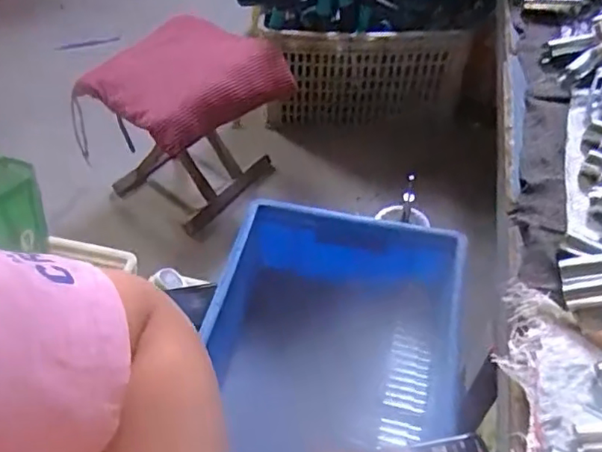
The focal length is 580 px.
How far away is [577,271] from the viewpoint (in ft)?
1.655

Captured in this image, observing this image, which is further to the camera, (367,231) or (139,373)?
(367,231)

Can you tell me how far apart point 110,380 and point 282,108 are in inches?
54.56

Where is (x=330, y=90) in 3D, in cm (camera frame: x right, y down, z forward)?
(6.3, -34.8, 154.7)

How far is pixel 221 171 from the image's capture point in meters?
1.572

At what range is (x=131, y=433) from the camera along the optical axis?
28.3 centimetres

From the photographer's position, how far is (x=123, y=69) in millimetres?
1265

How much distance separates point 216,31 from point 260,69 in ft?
0.538

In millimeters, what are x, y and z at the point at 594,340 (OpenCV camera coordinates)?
(224, 91, 481)

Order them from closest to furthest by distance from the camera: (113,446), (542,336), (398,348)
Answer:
(113,446) < (542,336) < (398,348)

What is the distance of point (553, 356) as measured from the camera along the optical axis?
46.9 cm

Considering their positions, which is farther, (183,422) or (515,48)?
(515,48)

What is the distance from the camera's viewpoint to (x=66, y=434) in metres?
0.255

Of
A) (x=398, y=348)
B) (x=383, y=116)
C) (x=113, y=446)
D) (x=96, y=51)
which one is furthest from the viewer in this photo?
(x=96, y=51)

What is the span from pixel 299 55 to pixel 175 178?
0.430 metres

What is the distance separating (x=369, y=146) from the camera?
1690 mm

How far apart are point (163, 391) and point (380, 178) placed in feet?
4.886

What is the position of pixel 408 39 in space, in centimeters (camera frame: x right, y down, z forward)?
(24.1, -44.1, 145.8)

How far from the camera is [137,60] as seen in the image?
1.269m

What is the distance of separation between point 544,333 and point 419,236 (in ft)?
1.178

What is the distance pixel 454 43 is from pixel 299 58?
368 millimetres

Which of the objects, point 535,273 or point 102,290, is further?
point 535,273

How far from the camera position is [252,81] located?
1.234 meters
